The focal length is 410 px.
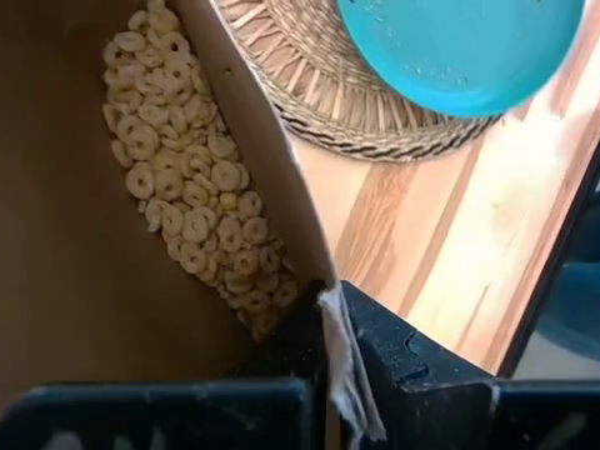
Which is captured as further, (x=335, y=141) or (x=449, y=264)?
(x=449, y=264)

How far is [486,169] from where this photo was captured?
1.375 ft

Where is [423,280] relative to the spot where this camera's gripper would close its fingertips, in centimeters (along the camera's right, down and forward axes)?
(11.6, 3.6, 30.0)

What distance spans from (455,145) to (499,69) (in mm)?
83

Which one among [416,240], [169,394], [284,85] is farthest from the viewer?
[416,240]

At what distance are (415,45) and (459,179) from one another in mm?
136

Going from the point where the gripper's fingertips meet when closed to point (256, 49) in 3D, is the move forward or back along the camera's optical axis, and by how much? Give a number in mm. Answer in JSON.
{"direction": "forward", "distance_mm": 242}

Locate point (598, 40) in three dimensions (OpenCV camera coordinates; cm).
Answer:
(32.5, -20.1, 44.4)

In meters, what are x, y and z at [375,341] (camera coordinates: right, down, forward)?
(0.013, 0.020, 0.071)

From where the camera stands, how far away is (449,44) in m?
0.38

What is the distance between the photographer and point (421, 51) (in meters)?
0.37

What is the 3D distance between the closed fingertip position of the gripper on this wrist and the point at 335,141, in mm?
275

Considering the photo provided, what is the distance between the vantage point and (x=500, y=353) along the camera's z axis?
0.44m

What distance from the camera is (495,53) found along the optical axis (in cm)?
39.2

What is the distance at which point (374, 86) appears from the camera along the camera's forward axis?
374 millimetres

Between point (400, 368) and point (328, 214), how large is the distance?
0.32 m

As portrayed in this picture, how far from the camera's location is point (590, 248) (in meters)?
0.46

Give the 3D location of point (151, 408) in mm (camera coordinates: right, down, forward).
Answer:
(-13, 16, 35)

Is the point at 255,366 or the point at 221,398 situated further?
the point at 255,366

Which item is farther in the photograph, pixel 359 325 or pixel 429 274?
pixel 429 274

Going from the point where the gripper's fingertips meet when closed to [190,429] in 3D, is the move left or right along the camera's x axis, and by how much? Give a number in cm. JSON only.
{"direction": "left", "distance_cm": 1.8}

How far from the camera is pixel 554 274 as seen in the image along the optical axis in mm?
451

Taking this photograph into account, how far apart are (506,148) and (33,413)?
46.6 centimetres

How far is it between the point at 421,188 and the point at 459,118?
0.249 ft

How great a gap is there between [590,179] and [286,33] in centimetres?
37.0

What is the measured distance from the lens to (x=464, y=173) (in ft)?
1.35

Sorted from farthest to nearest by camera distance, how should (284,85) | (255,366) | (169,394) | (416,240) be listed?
(416,240) → (284,85) → (255,366) → (169,394)
